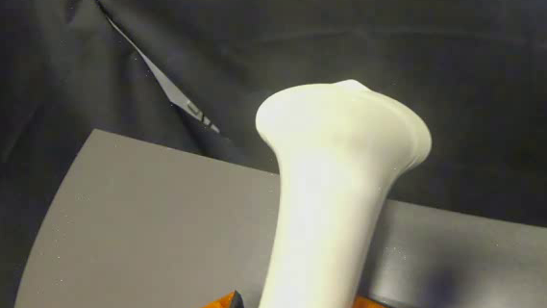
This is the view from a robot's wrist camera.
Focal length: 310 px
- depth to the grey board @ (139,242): 9.3 inches.
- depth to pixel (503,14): 14.2 inches.
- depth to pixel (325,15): 21.6 inches.
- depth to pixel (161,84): 33.5 inches.
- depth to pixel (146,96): 32.5 inches.
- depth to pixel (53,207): 13.0 inches.
